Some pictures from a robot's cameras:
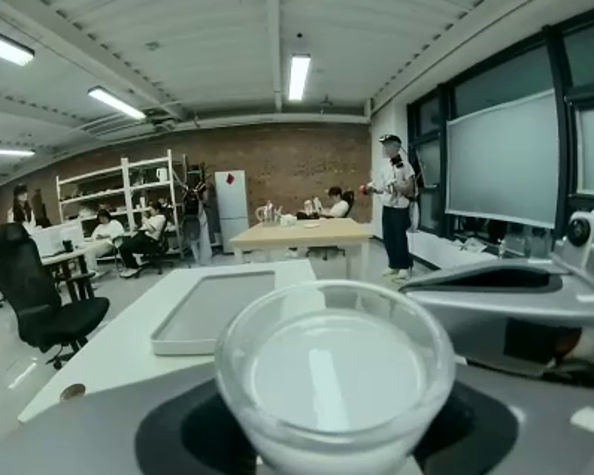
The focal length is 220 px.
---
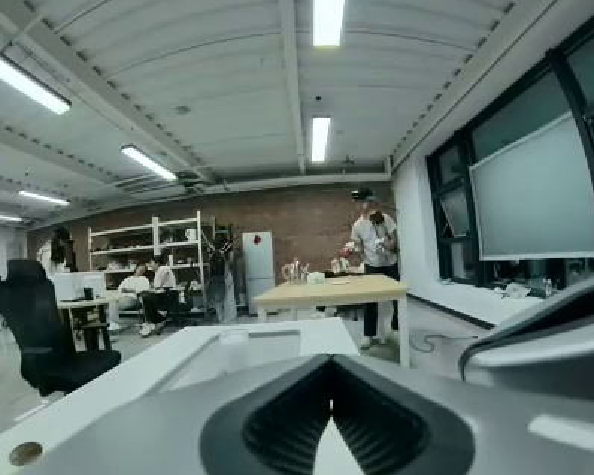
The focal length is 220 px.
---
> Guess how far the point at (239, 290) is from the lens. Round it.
3.8 metres
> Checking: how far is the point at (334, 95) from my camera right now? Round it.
2.2 metres
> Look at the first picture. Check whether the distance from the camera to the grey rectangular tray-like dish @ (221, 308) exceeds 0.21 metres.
Yes
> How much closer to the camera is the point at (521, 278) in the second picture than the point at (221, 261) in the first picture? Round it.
2.0 metres
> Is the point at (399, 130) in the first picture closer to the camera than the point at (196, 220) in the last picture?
Yes
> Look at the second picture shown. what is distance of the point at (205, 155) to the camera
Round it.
3.5 metres
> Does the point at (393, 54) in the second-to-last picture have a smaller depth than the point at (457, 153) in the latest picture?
Yes
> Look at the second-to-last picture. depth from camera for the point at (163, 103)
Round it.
3.0 metres
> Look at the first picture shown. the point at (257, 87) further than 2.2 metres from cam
Yes
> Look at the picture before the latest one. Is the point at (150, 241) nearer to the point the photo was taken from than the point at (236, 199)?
Yes
